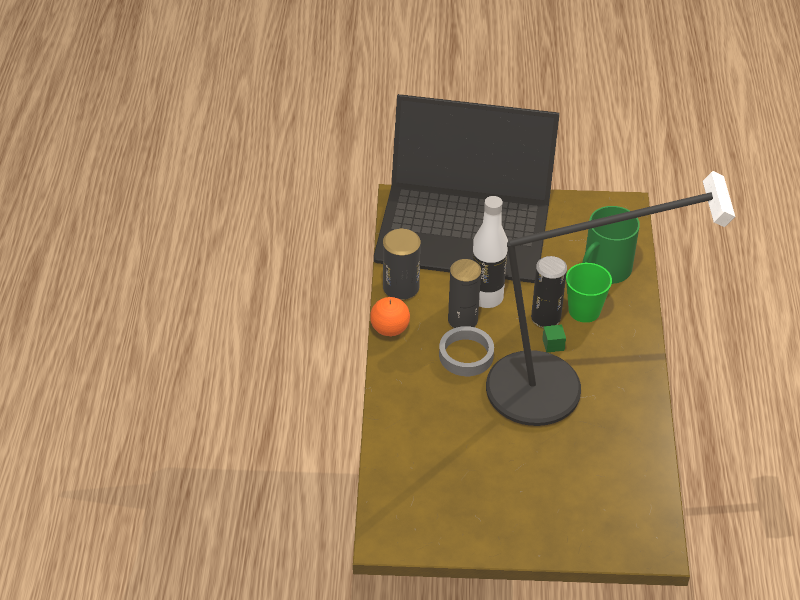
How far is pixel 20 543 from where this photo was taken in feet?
10.35

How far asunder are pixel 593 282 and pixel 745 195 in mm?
1262

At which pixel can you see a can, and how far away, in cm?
(464, 293), 266.8 cm

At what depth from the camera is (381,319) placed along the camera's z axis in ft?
8.83

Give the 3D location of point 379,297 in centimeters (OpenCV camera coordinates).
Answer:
(-3.7, -0.4, 279.7)

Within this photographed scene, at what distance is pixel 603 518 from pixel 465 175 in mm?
782

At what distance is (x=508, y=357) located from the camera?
8.782 feet

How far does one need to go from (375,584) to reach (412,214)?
75.0 cm

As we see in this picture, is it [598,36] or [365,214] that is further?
[598,36]

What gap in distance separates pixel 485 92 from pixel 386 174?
0.42 m

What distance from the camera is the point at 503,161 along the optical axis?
115.08 inches

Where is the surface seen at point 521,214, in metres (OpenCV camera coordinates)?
(0.229, -0.161, 2.931)

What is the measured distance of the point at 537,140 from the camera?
9.490 ft

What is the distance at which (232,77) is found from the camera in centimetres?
419.7

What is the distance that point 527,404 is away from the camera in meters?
2.60

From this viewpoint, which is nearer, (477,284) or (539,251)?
(477,284)

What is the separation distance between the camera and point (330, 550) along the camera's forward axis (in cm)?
315.0

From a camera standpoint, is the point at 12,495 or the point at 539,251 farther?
the point at 12,495
